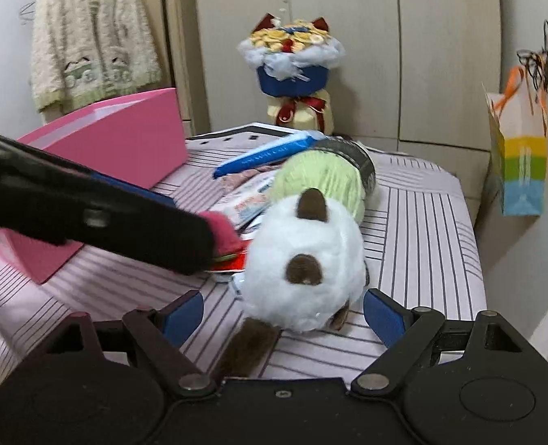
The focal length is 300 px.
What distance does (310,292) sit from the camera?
0.148m

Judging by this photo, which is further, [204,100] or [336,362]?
[204,100]

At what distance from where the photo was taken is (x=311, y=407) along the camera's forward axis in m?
0.050

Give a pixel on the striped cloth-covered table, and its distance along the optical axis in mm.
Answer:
(420, 229), 263 mm

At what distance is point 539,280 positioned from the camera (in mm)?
441

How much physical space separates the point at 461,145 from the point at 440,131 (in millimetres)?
95

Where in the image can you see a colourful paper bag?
(522, 160)

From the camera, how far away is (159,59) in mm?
1120

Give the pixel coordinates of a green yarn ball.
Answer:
(323, 176)

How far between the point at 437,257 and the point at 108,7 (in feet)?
4.454

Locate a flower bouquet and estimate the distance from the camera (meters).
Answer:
[291, 62], 0.673 meters

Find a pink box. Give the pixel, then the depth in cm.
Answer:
[123, 139], 30.8 cm

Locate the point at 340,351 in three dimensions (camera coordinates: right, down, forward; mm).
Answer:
(39, 76, 164)

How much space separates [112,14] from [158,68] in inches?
13.10

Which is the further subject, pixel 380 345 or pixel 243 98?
pixel 243 98

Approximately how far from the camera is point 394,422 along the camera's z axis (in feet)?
0.142

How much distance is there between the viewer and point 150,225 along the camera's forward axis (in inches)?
3.09

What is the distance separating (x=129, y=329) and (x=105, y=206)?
0.116 feet

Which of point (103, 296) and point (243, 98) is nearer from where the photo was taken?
point (103, 296)

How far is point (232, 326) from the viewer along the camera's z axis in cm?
18.6

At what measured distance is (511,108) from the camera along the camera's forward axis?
1.453 ft

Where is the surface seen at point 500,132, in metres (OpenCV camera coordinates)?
(0.445, -0.180, 0.457)
